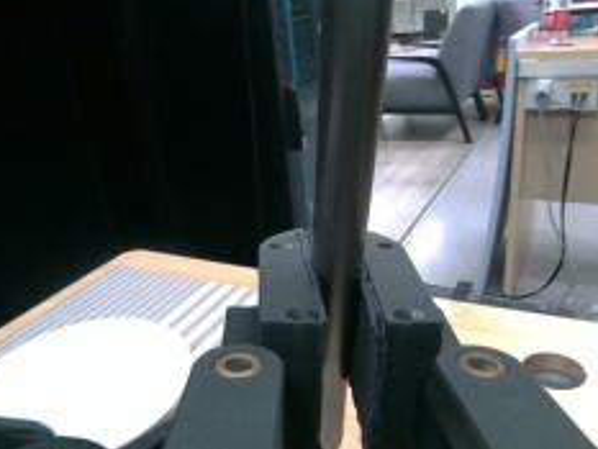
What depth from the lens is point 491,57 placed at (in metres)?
3.691

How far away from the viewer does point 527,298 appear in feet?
5.709

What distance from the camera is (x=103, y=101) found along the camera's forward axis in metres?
1.528

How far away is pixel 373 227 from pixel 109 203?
115.5cm

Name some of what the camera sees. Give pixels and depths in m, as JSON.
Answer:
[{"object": "table knife", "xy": [350, 101], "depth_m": 0.077}]

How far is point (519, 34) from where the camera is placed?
158.0 cm

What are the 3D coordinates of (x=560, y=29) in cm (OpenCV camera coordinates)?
(71.8, -53.5, 156.9)

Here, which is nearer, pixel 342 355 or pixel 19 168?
pixel 342 355

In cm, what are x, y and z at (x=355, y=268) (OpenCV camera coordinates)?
(0.9, 0.7, 8.9)

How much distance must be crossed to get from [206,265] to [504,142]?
45.73 inches

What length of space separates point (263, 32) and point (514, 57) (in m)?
0.663

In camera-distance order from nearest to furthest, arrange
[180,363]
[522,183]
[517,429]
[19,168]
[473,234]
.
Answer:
[517,429], [180,363], [19,168], [522,183], [473,234]

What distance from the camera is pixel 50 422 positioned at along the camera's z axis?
0.454 meters

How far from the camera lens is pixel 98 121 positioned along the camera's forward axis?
5.011ft

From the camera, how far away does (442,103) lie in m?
3.302

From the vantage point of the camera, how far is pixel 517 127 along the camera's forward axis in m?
1.566

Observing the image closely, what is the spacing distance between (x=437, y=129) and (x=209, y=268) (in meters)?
3.214

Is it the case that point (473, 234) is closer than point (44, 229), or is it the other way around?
point (44, 229)
